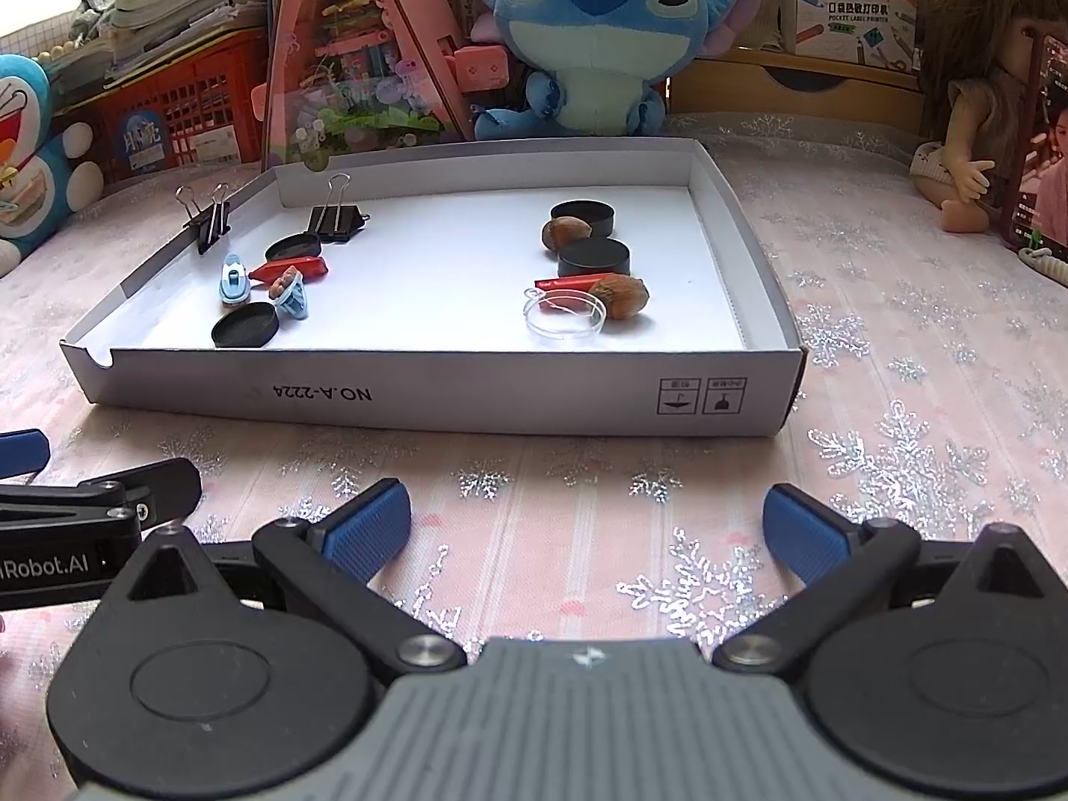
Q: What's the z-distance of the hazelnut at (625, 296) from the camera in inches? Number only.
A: 8.7
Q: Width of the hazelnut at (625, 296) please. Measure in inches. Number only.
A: 0.7
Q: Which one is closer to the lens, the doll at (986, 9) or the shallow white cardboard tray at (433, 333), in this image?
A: shallow white cardboard tray
